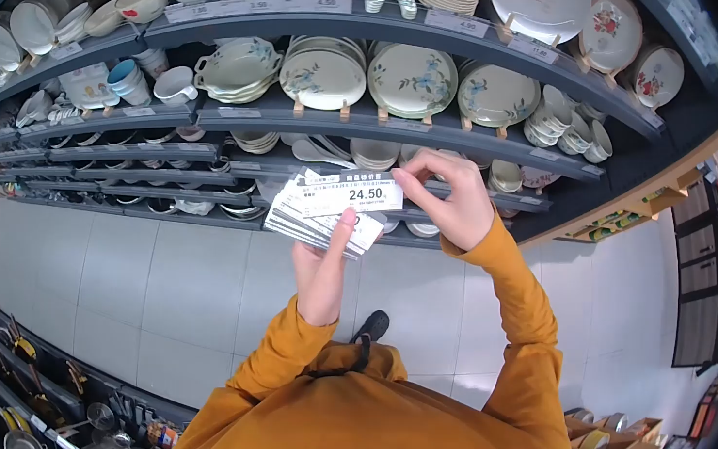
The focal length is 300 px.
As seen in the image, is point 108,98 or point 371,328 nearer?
point 108,98

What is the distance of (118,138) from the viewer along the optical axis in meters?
0.768

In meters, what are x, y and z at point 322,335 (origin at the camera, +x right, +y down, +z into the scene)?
(-0.036, 0.117, 0.296)

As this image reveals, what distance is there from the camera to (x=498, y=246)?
0.276 metres

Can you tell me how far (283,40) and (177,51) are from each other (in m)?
0.358

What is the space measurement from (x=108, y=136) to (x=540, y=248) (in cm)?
237.5

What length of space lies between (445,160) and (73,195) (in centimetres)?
209.6

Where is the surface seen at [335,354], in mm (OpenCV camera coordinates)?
(-41, 270, 579)

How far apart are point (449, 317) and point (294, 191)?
4.917 ft

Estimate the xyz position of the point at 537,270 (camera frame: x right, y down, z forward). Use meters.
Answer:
(1.225, 0.294, 1.736)

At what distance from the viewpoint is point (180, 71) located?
1.882ft

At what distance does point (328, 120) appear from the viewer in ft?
2.173

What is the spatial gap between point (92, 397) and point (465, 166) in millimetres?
2054

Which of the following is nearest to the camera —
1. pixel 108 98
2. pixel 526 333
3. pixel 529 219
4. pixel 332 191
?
pixel 332 191

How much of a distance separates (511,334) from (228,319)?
1472 millimetres

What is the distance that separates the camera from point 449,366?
1.477 metres

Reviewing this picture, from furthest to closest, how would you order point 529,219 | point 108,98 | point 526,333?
point 529,219, point 108,98, point 526,333

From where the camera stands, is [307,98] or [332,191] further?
[307,98]

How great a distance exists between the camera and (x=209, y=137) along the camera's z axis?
2.578 feet

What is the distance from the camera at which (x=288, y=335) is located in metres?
0.298

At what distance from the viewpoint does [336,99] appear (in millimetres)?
610

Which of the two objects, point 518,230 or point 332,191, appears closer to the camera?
point 332,191

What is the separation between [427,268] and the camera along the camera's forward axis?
162.4 centimetres
